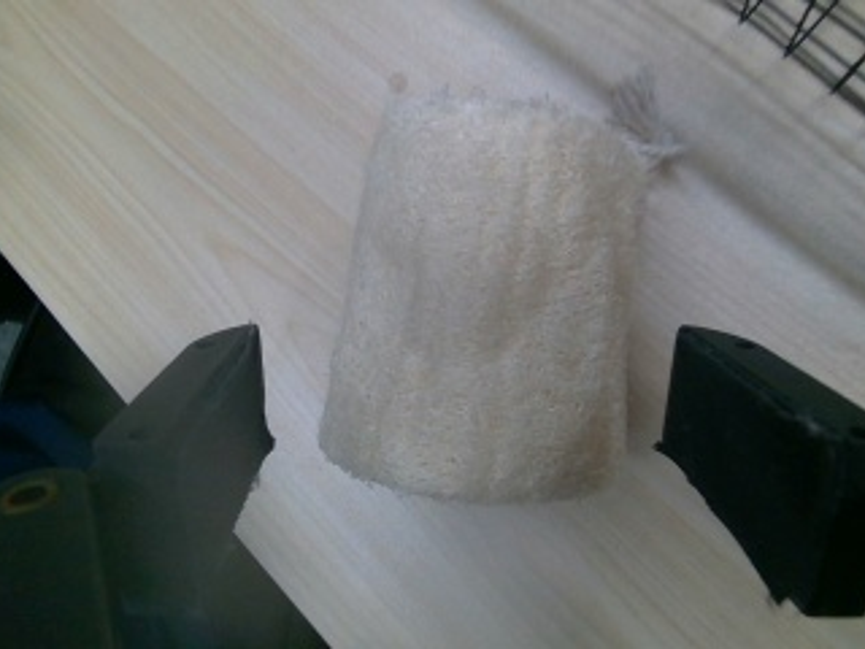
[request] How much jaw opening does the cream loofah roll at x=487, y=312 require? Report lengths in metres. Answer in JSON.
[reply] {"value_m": 0.057}
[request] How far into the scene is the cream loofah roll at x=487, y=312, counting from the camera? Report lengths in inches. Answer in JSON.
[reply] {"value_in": 4.3}
